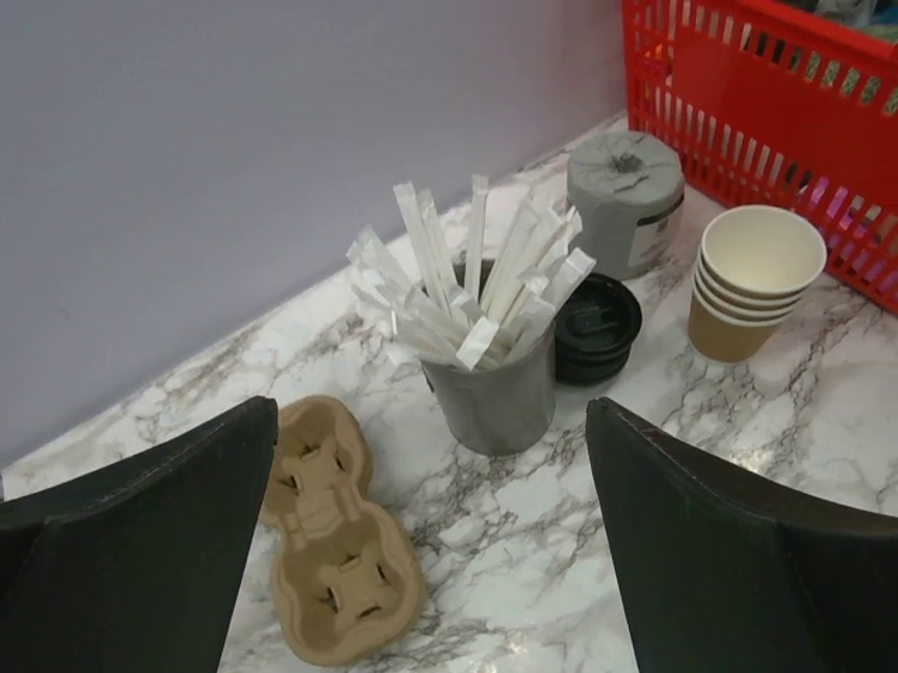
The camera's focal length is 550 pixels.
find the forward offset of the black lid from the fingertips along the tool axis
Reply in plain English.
Only counting the approach direction, the black lid is forward of the fingertip plane by 25.2 centimeters.

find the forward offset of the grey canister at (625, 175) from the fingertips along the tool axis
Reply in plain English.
Only counting the approach direction, the grey canister at (625, 175) is forward of the fingertip plane by 36.7 centimeters.

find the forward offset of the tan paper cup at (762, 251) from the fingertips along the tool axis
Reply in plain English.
Only counting the approach direction, the tan paper cup at (762, 251) is forward of the fingertip plane by 26.9 centimeters.

